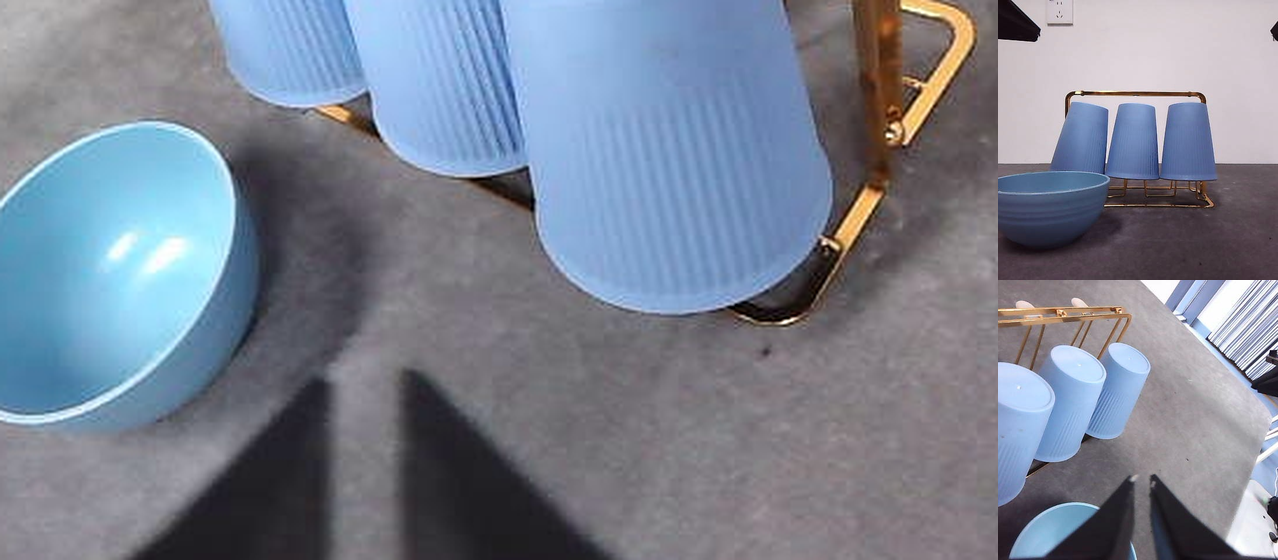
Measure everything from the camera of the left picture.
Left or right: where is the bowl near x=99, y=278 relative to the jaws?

Left

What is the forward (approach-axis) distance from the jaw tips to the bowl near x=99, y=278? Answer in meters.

0.272m

